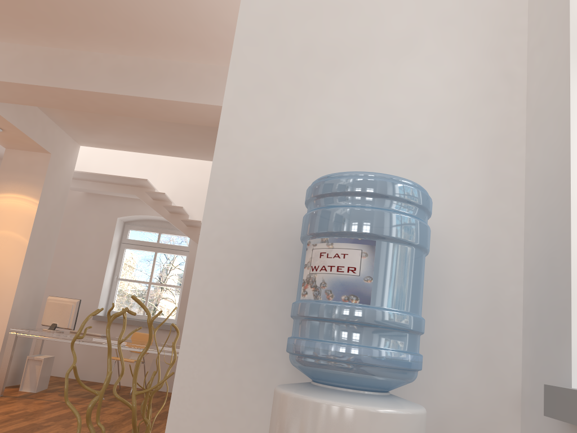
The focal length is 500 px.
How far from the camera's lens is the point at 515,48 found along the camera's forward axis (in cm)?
191

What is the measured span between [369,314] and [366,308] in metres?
0.02

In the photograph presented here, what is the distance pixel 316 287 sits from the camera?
132 cm

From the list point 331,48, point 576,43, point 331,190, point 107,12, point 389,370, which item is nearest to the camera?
point 389,370

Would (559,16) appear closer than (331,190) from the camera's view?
No

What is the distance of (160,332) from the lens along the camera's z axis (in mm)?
7937

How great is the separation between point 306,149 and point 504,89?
775 mm

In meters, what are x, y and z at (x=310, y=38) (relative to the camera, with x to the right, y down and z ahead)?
(0.09, -0.69, 1.93)

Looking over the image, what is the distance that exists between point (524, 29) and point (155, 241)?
9.36 m

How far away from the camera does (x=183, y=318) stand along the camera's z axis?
26.2ft

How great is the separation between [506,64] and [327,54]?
68 centimetres

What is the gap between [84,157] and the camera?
867cm

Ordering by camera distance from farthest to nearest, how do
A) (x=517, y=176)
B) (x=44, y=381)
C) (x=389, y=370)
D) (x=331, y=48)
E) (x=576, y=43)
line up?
(x=44, y=381)
(x=331, y=48)
(x=517, y=176)
(x=576, y=43)
(x=389, y=370)

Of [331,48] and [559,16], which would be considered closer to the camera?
[559,16]

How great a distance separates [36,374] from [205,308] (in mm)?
5519

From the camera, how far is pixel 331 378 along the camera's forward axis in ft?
4.15

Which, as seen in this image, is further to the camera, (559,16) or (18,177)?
(18,177)

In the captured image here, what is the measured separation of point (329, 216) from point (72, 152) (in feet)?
22.2

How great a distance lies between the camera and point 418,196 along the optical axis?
1358 millimetres

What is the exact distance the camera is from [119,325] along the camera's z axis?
26.2 feet

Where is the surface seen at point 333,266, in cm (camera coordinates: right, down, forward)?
(12, 13, 131)

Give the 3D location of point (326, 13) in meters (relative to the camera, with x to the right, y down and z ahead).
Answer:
(0.15, -0.80, 1.96)

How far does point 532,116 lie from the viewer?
5.85ft
